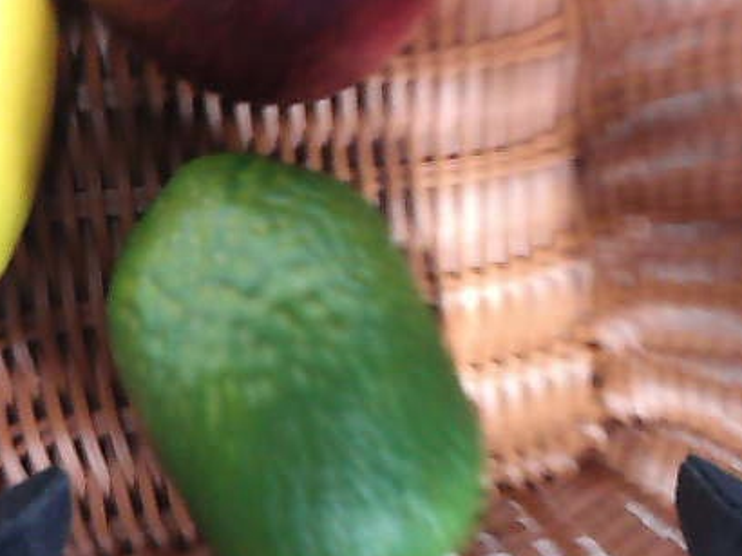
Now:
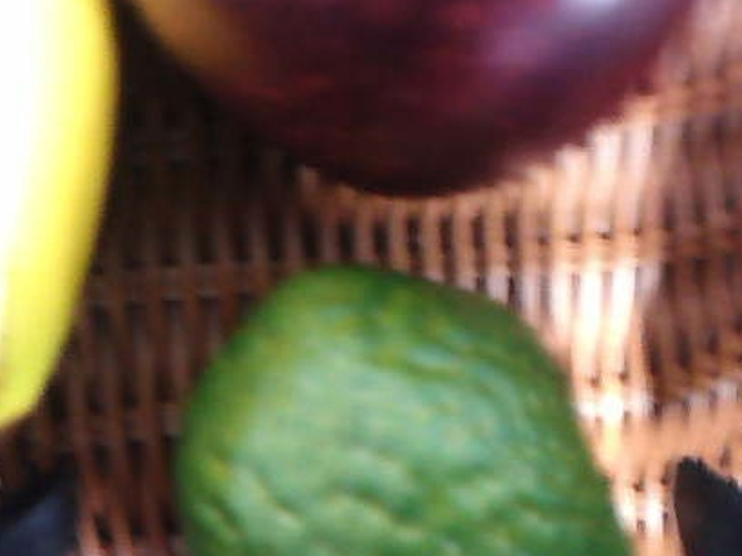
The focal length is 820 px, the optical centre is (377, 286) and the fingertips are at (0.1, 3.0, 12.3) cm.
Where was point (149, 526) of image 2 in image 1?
[102, 398]
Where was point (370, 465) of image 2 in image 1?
[228, 264]
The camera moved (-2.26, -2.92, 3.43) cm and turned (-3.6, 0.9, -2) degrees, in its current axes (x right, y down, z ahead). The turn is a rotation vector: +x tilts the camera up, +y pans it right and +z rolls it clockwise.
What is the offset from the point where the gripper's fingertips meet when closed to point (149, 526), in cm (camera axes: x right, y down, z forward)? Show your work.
In image 1: (102, 398)
Lens distortion: small
With the camera's turn undone = (102, 398) rotated by (3.6, -0.9, 2) degrees = (87, 337)
Shift in y = 337 - 526 = -189 px
Pixels from centre = 337 - 286 = 51 px
Depth = (focal length * move down - pixels from centre * move ahead) / shift = (820 * (-2.92) - 51 * 3.43) / (-189) = (-2394.4 - 174.93) / (-189) = -2569.33 / (-189) = 13.6 cm
Right of the camera = (x - centre x) * depth / focal length = (149 - 377) * 13.6 / 820 = -3.8 cm
Down from the camera = (y - centre y) * depth / focal length = (526 - 286) * 13.6 / 820 = 4.0 cm
Offset = (right, down, depth) - fingertips = (-3.8, 4.0, 13.6) - (0.1, 3.0, 12.3) = (-3.9, 1.0, 1.3) cm
If I closed now, would that point be between the fingertips? maybe
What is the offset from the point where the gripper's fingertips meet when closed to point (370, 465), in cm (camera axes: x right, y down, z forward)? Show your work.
In image 1: (228, 264)
Lens distortion: small
With the camera's turn undone = (228, 264) rotated by (3.6, -0.9, 2) degrees = (216, 207)
Shift in y = 207 - 465 = -258 px
Pixels from centre = 207 - 286 = -79 px
Depth = (focal length * move down - pixels from centre * move ahead) / shift = (820 * (-2.92) - (-79) * 3.43) / (-258) = (-2394.4 - (-270.97)) / (-258) = -2123.43 / (-258) = 8.2 cm
Right of the camera = (x - centre x) * depth / focal length = (370 - 377) * 8.2 / 820 = -0.1 cm
Down from the camera = (y - centre y) * depth / focal length = (465 - 286) * 8.2 / 820 = 1.8 cm
Offset = (right, down, depth) - fingertips = (-0.1, 1.8, 8.2) - (0.1, 3.0, 12.3) = (-0.2, -1.2, -4.1) cm
If I closed now, would that point be between the fingertips? no
